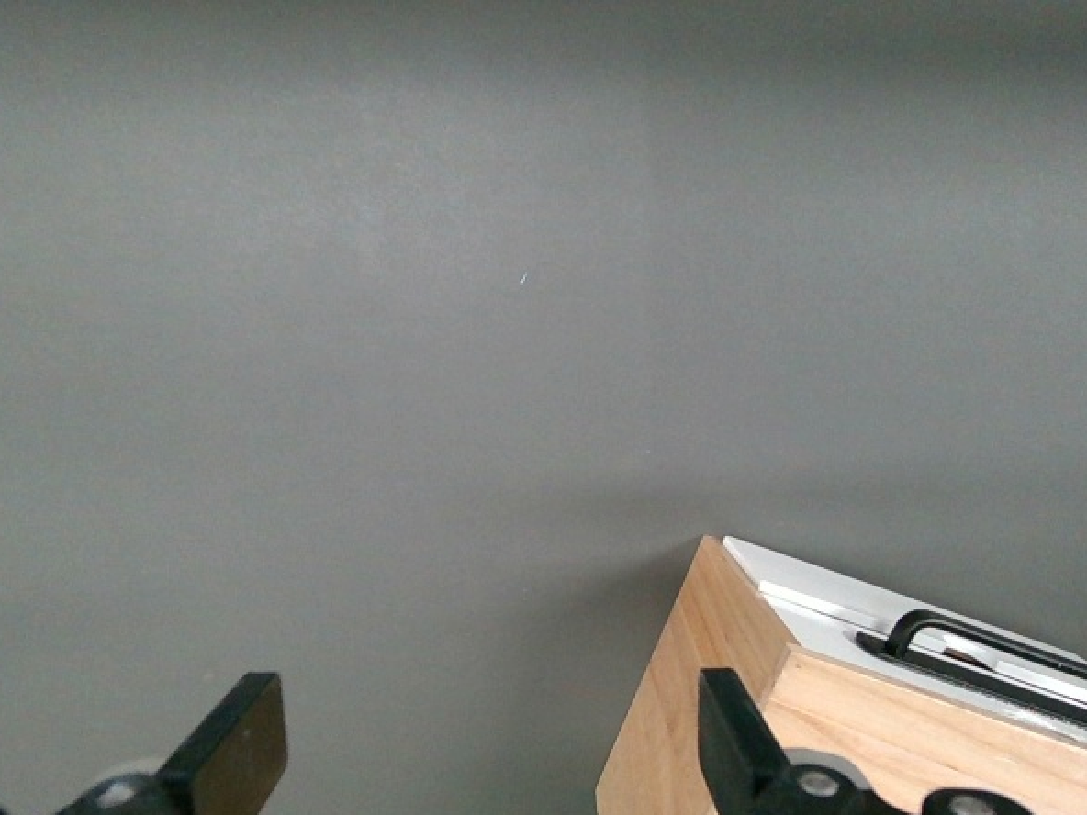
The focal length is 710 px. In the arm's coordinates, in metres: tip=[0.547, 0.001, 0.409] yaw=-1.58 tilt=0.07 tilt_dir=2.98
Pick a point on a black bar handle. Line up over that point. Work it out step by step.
Black bar handle: pixel (922, 619)
Spot straight below the gripper: (531, 444)
Gap right in the picture ≈ 0.242 m
Gap up in the picture ≈ -0.089 m
Picture right, in the arm's axes = (cos(yaw), sin(yaw)) = (cos(-1.58), sin(-1.58)) = (-0.009, -1.000)
Picture up, in the arm's axes = (-sin(yaw), cos(yaw)) = (1.000, -0.009)
Move = gap right × picture right + gap up × picture up = 0.242 × (-0.009, -1.000) + (-0.089) × (1.000, -0.009) = (-0.091, -0.241) m
Goal = tip + move = (0.547, 0.001) + (-0.091, -0.241) = (0.456, -0.240) m
Distance to move = √((-0.091)² + (-0.241)²) = 0.258 m
Lined up before the move (within 0.02 m)? 0.258 ≥ 0.02, so no
